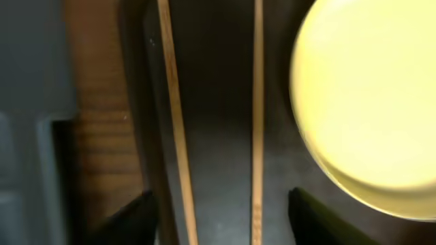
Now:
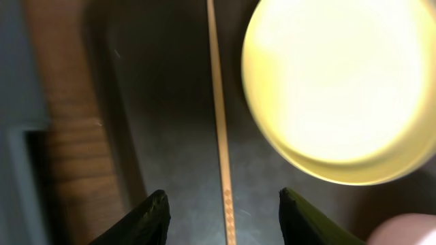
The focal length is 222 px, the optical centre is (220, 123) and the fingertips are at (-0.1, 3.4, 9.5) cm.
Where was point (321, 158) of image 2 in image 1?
[364, 179]
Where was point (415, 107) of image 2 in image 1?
out of view
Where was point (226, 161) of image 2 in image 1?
[259, 172]
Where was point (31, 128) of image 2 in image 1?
[59, 118]
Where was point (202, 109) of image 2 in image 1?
[238, 114]
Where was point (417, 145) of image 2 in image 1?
out of view
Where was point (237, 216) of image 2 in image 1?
[265, 233]
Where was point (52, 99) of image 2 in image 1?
[82, 89]
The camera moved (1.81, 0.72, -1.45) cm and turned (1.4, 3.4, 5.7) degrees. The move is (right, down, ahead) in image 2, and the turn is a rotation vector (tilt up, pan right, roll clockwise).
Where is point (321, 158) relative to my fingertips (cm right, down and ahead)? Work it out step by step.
Same point in image 1: (364, 179)
Lens distortion: small
With the camera's turn undone = (364, 179) rotated by (-1.4, -3.4, -5.7) degrees = (352, 169)
Parallax in x = 352 − 321 = 31 px
Pixels from centre = 352 − 220 = 132 px
Depth = (focal length × move right − pixels from centre × move ahead) / parallax = (222 × 1.81 − 132 × (-1.45)) / 31 = (401.82 − (-191.4)) / 31 = 593.22 / 31 = 19.1 cm
Right of the camera = (x − centre x) × depth / focal length = (321 − 220) × 19.1 / 222 = 8.7 cm
Down from the camera = (y − centre y) × depth / focal length = (158 − 123) × 19.1 / 222 = 3.0 cm
From the fingertips = (right, down, depth) − fingertips = (8.7, 3.0, 19.1) − (-0.1, 3.4, 9.5) = (8.8, -0.4, 9.6) cm
Is that point where the fingertips would close? no
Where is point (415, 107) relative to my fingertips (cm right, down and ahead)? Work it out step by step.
Same point in image 1: out of view, so can't triangulate
Depth ≈ 19.5 cm
Right of the camera ≈ 17.5 cm
Down from the camera ≈ -1.4 cm
From the fingertips = (right, down, depth) − fingertips = (17.5, -1.4, 19.5) − (-0.1, 3.4, 9.5) = (17.6, -4.8, 10.0) cm
Is that point where the fingertips would close? no
